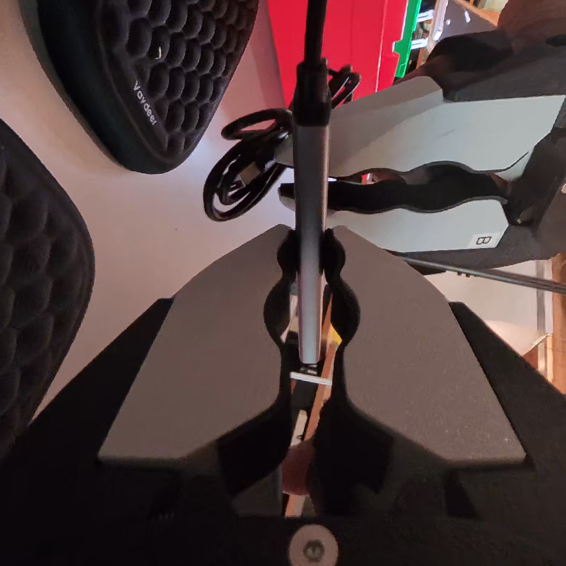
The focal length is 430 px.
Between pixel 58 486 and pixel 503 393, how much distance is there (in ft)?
0.23

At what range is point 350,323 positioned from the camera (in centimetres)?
9.4

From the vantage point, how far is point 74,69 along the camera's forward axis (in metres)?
0.17

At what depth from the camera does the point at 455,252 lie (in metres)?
0.17

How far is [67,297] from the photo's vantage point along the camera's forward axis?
18.5 cm

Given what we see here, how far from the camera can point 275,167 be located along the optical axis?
0.15 m

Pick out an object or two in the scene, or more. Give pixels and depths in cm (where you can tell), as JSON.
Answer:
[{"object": "coiled black cable", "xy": [243, 172]}, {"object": "red bin", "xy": [360, 8], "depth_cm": 31.2}]

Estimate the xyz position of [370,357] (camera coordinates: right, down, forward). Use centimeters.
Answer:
(1.7, 1.4, 8.1)

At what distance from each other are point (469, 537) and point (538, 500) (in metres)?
0.01

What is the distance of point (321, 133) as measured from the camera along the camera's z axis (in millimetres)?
96

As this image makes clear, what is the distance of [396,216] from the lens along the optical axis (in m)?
0.15

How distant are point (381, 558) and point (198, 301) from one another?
6.1 cm

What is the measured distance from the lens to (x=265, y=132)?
14.2cm

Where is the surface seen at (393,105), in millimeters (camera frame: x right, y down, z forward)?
(34, -55, 125)
